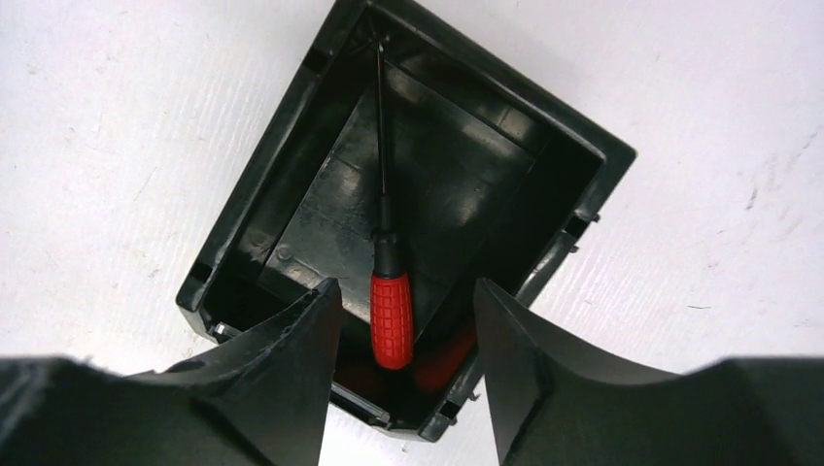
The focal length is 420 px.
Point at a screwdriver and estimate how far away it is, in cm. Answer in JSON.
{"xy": [390, 303], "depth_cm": 22.5}
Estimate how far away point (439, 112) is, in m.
0.22
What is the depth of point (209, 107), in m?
0.23
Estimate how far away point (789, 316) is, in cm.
24.9
